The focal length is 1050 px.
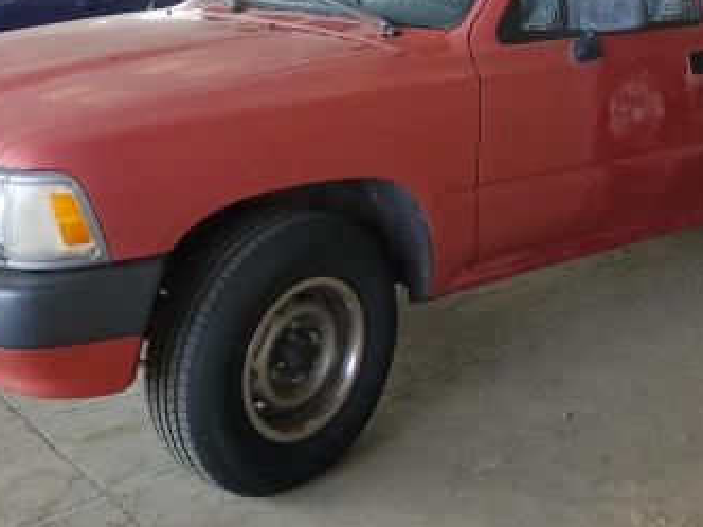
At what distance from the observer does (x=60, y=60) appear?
3.06 meters

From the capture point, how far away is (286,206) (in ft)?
9.53

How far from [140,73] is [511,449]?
63.1 inches

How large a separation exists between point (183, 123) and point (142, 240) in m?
0.30

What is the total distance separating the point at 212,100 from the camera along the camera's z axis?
2.66 meters

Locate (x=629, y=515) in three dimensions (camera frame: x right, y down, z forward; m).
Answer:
(0.78, 0.70, 2.96)

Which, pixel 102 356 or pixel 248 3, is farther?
pixel 248 3

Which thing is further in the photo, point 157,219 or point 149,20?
point 149,20

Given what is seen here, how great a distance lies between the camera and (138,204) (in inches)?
99.3

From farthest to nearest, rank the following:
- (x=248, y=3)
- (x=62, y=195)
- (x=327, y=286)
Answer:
(x=248, y=3) → (x=327, y=286) → (x=62, y=195)

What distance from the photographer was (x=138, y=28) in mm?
3514

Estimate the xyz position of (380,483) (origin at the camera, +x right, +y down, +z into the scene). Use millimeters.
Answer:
(86, 640, 3145)

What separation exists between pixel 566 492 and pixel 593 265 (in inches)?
81.3

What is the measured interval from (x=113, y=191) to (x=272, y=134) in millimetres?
450

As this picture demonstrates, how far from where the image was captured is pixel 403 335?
13.8ft

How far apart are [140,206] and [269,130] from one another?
1.32 ft

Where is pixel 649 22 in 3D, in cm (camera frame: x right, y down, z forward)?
(103, -83, 354)

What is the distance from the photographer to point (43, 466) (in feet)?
10.7

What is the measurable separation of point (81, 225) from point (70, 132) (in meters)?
0.22

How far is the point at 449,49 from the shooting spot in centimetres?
306

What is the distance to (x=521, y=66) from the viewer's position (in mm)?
3167

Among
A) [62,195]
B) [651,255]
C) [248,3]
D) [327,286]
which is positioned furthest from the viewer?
[651,255]

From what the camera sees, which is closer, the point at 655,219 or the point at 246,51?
the point at 246,51
